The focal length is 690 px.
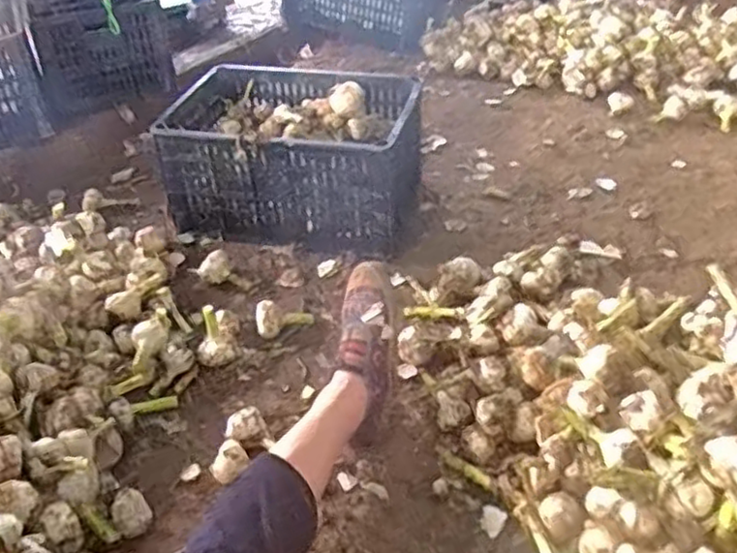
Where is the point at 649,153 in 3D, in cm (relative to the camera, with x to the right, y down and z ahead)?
(61.5, -27.3, 153.8)

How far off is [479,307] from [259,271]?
41.5 centimetres

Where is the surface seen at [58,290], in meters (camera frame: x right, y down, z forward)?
(-0.477, 0.020, 1.044)

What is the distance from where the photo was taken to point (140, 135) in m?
1.625

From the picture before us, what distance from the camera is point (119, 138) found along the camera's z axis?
1577 millimetres

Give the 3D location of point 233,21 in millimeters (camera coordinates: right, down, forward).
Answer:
(-430, -815, 2135)

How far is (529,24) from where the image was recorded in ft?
6.456

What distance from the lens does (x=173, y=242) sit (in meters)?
1.273

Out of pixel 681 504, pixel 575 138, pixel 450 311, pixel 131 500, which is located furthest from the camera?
pixel 575 138

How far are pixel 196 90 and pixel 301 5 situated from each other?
887 mm

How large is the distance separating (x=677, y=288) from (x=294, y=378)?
0.669 meters

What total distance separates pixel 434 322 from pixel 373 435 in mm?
238

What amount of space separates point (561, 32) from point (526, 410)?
134.6cm

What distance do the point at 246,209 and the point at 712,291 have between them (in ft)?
2.593

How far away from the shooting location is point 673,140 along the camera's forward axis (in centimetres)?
157.0

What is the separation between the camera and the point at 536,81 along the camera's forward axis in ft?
5.893

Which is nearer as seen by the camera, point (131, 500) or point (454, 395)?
point (131, 500)

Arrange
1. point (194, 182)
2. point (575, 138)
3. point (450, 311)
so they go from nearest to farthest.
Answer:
point (450, 311)
point (194, 182)
point (575, 138)

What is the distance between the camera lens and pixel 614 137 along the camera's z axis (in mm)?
1585

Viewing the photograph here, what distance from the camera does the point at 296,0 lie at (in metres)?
2.132

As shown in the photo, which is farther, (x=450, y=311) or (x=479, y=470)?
(x=450, y=311)

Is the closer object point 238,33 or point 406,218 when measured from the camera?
point 406,218

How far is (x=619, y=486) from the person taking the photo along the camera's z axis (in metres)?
0.765
